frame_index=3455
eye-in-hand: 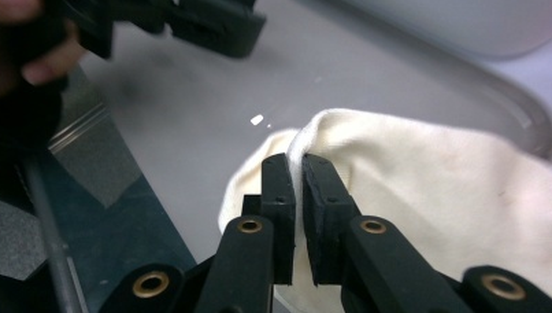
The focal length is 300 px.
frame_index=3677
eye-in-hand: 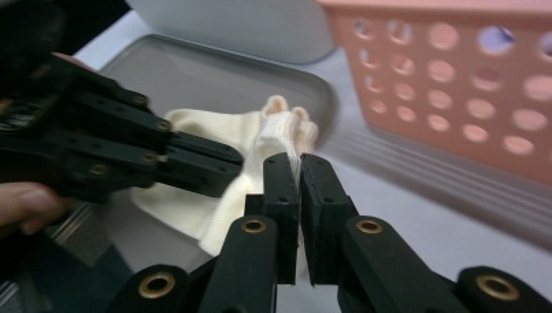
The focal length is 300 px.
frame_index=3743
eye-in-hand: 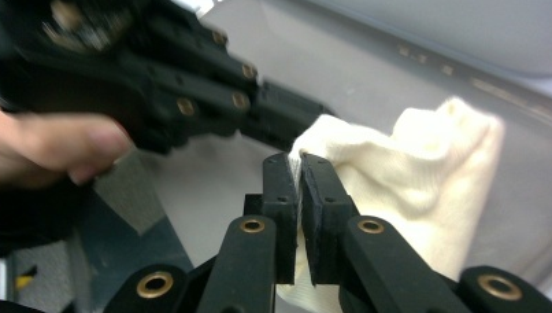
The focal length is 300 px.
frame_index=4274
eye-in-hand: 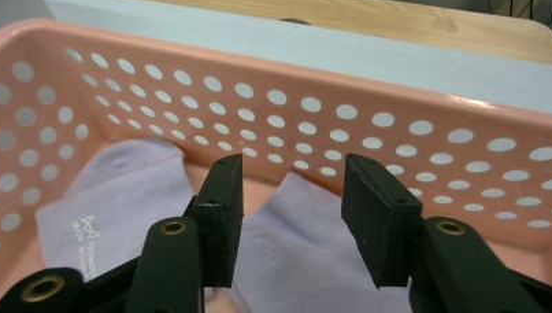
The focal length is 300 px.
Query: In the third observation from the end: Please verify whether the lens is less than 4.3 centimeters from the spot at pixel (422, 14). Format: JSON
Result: {"estimate": false}
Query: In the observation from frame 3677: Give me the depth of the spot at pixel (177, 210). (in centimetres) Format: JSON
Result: {"estimate_cm": 17.7}
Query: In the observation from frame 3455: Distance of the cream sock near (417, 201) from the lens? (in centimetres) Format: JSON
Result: {"estimate_cm": 9.9}
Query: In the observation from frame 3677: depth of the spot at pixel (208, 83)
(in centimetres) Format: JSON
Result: {"estimate_cm": 26.3}
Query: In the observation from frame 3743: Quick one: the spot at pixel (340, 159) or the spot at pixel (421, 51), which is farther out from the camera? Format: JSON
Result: {"estimate": "spot at pixel (421, 51)"}
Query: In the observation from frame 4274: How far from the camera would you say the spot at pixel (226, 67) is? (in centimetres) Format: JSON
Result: {"estimate_cm": 12.4}
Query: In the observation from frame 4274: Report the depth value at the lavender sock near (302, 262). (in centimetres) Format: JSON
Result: {"estimate_cm": 13.9}
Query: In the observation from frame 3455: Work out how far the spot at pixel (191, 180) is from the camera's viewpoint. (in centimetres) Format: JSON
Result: {"estimate_cm": 16.4}
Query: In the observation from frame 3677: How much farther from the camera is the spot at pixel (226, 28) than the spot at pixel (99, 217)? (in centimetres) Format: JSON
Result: {"estimate_cm": 4.1}
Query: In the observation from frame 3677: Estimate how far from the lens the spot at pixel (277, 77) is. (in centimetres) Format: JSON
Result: {"estimate_cm": 23.0}
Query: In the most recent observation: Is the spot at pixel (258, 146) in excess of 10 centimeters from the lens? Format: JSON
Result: {"estimate": true}
